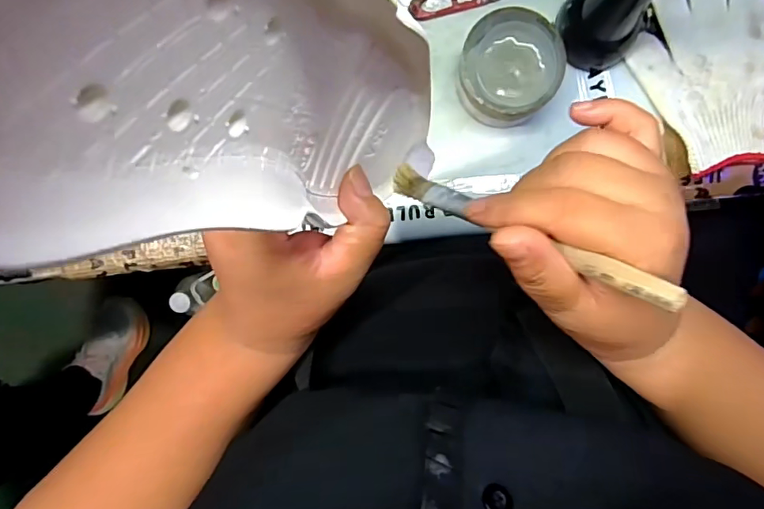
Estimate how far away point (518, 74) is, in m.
0.381
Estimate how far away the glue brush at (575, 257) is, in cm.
22.3
